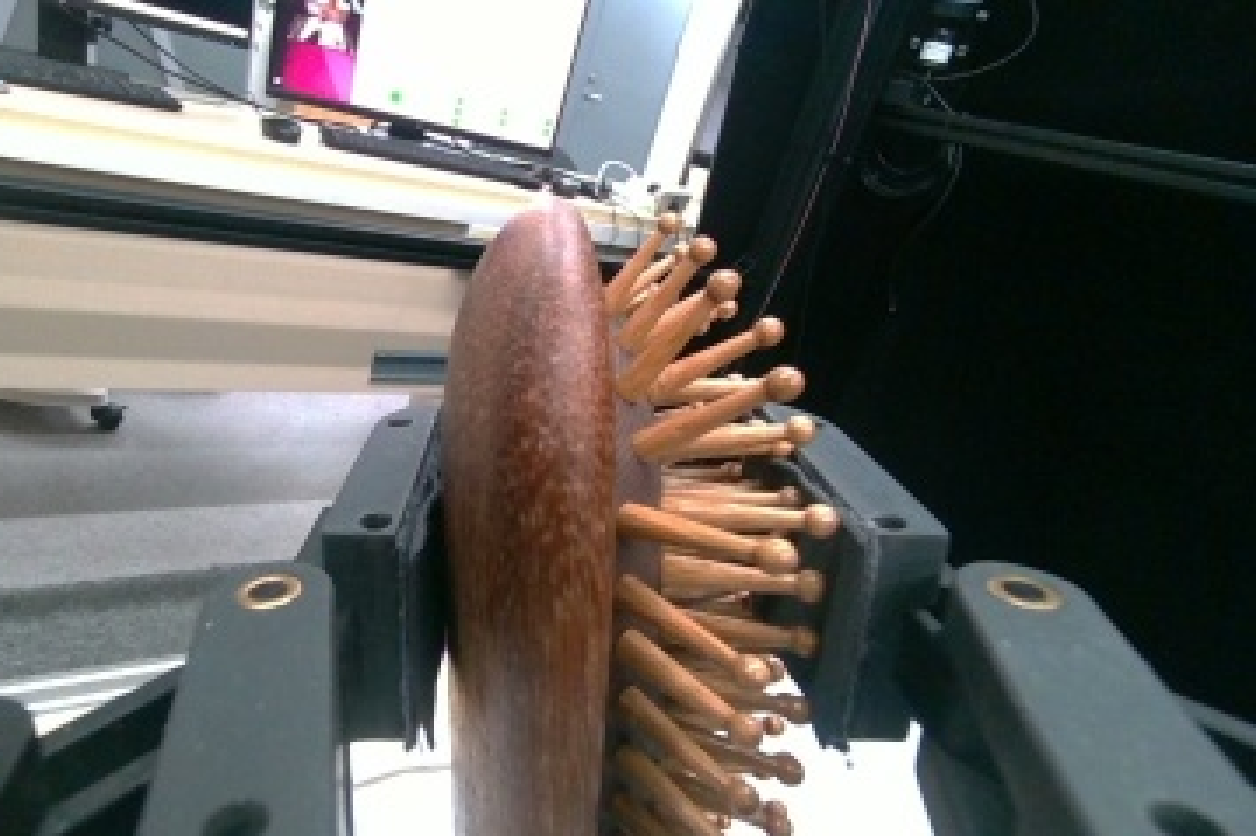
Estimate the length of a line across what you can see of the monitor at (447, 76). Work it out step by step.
True size ≈ 64.2 cm
Endpoints: (253, 76), (568, 76)
Size in the image = 568 - 253 = 315 px
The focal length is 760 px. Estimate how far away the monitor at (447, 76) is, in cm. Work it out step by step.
Distance from the camera = focal length · true size / size in the image = 760 · 64.2 / 315 = 154.9 cm
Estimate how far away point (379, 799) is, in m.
0.35
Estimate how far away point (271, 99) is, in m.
1.44
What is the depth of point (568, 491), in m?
0.07
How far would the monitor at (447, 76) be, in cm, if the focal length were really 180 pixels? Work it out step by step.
Distance from the camera = focal length · true size / size in the image = 180 · 64.2 / 315 = 36.7 cm
